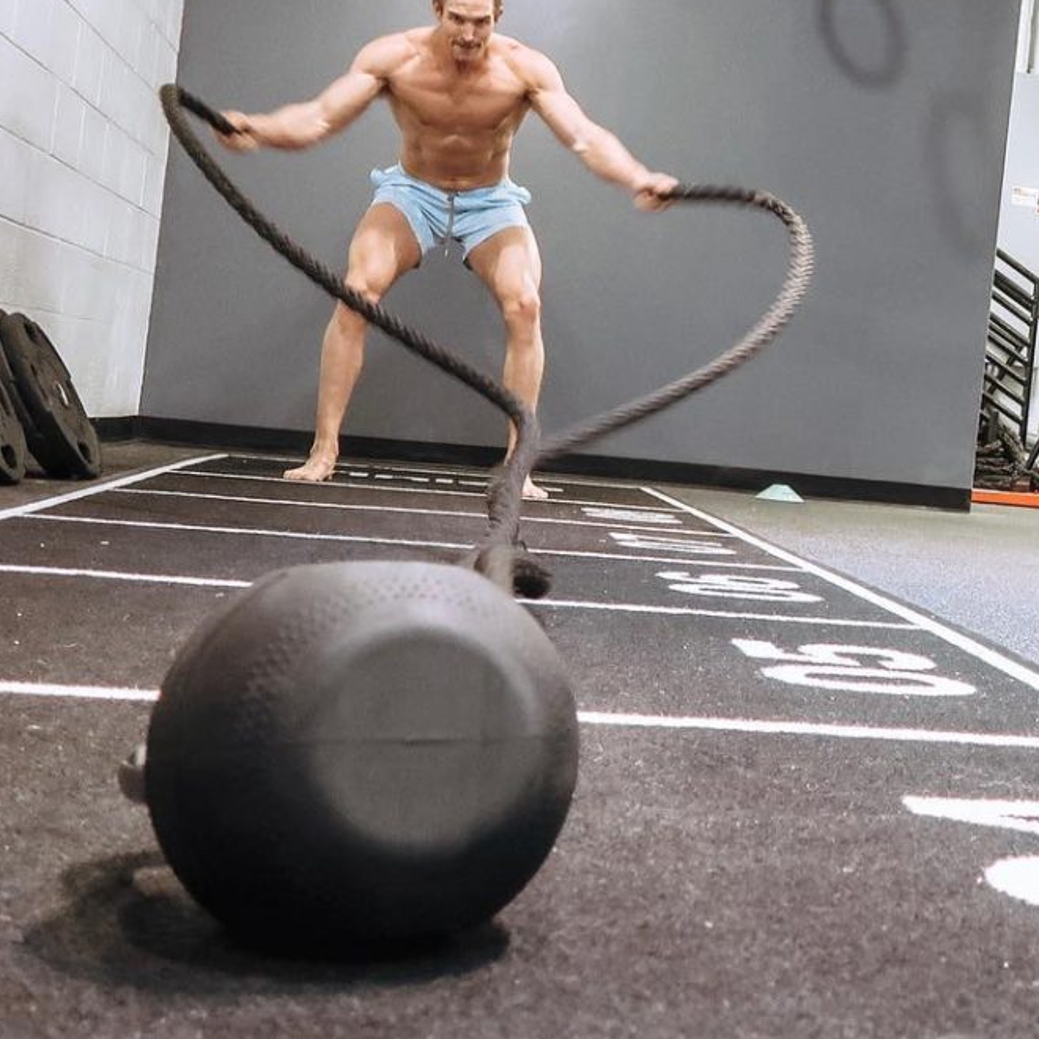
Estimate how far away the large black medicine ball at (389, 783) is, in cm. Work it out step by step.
Opposite edges: (144, 758), (579, 758)
True size ≈ 25.7 cm
Apparent size = 579 − 144 = 435 px
Focal length ≈ 1430 px
Distance from the camera = focal length × true size ÷ apparent size = 1430 × 25.7 ÷ 435 = 84.5 cm
